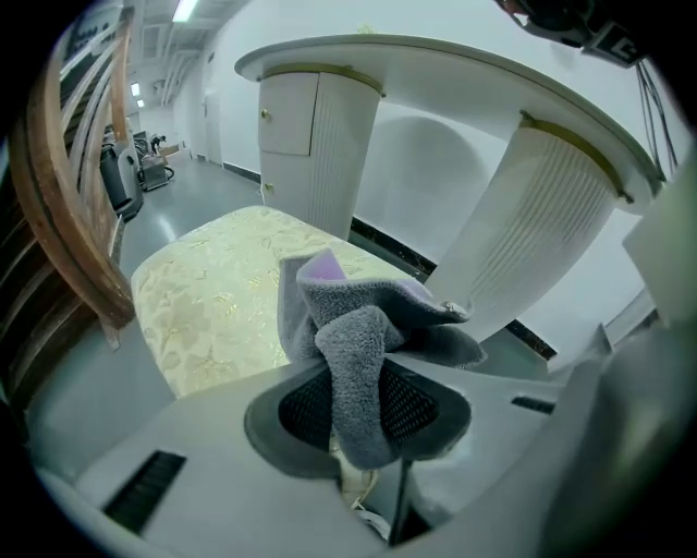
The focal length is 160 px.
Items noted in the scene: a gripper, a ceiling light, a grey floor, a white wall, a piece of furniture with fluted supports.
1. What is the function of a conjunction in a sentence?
A conjunction joins words, phrases or clauses together.
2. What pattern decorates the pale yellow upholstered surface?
It bears a floral pattern.
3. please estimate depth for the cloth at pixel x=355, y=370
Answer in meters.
0.078 metres.
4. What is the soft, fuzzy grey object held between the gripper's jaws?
A grey cloth
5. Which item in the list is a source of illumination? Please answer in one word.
Light
